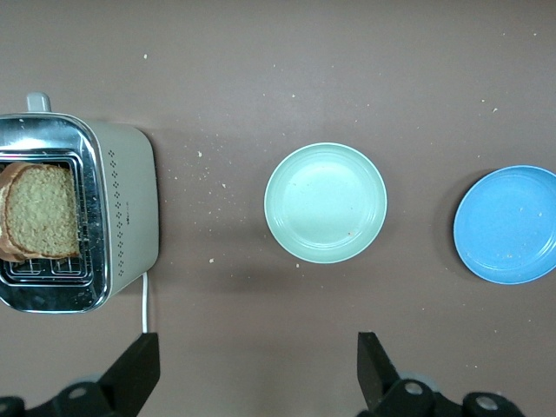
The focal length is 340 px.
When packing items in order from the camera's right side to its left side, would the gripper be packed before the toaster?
yes
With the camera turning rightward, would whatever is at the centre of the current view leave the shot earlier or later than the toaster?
later
